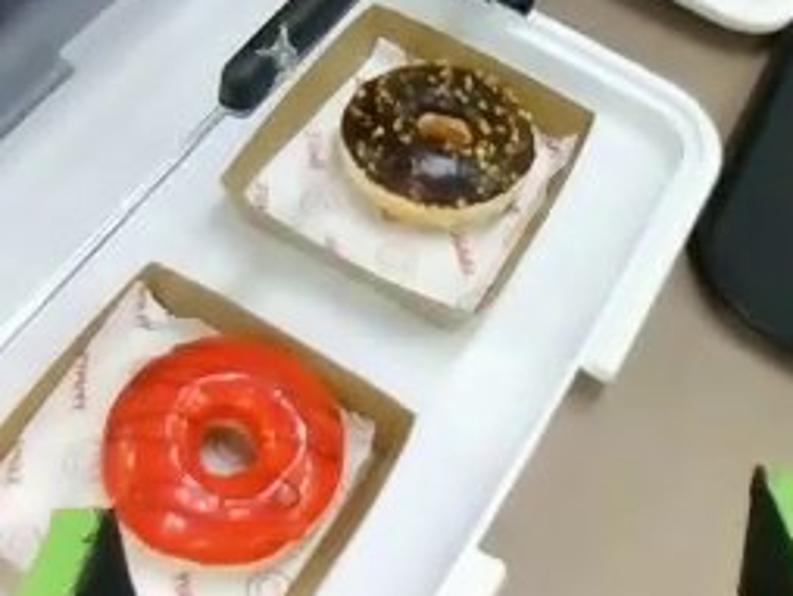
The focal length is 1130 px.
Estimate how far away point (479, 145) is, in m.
0.535
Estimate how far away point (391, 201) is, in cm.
51.1
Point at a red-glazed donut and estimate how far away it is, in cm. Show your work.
Location: (235, 391)
Edge pixels: (104, 452), (341, 452)
Apparent span = 341 - 104 = 237 px
True span ≈ 9.0 cm
Depth = focal length · true span / apparent span = 1130 · 9.0 / 237 = 42.9 cm
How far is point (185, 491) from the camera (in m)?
0.405
